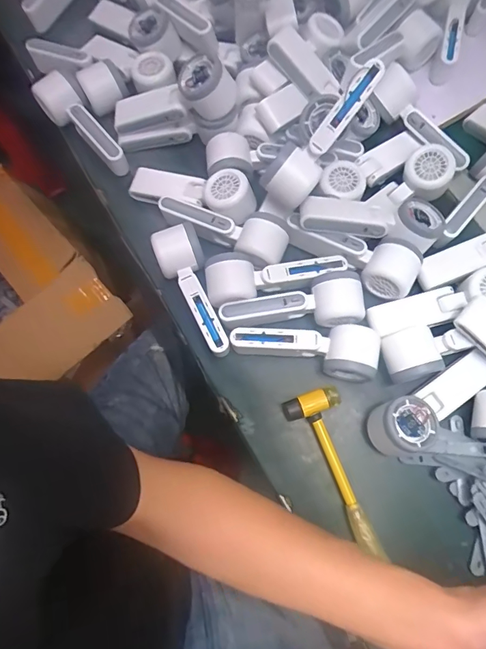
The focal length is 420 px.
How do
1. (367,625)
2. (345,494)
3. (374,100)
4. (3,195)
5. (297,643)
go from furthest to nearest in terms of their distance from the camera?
(3,195), (297,643), (374,100), (345,494), (367,625)

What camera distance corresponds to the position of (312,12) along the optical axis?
57.0cm

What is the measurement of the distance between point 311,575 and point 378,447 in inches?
6.94

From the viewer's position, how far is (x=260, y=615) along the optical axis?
0.604 m

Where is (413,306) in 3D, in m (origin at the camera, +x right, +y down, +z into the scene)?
(0.203, -0.021, 0.503)

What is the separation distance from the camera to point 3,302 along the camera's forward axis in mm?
932

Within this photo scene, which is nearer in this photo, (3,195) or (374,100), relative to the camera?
(374,100)

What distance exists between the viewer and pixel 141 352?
0.719m

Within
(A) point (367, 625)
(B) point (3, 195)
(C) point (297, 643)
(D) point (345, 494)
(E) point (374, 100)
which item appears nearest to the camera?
(A) point (367, 625)

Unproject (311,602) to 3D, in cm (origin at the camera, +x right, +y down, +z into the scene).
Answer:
(5.5, 22.2, 33.8)

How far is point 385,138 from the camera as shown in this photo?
1.843 feet

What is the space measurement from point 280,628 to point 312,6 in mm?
861

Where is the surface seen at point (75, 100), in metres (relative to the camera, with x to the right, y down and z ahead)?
(-0.217, -0.289, 0.547)

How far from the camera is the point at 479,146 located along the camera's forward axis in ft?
1.941

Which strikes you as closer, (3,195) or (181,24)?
(181,24)

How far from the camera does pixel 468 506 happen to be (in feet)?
1.509

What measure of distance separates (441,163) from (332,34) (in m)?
0.227

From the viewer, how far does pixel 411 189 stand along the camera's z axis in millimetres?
528

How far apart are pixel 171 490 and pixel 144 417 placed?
11.52 inches

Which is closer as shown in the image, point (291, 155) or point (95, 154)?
point (291, 155)

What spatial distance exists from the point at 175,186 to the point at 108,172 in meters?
0.108

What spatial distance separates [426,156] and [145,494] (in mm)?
485

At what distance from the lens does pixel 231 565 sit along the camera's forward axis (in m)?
0.351
